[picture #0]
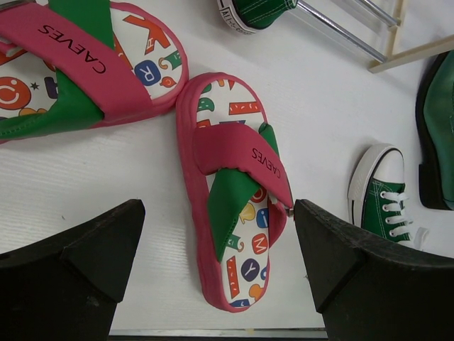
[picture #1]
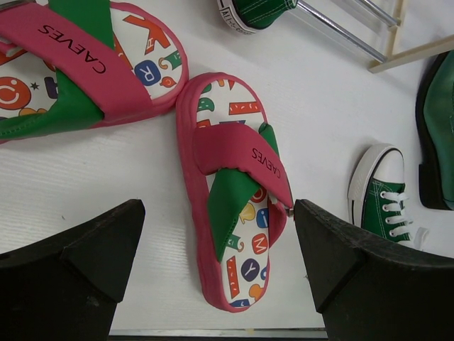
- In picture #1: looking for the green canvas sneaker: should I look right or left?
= right
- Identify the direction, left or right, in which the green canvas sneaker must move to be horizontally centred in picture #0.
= left
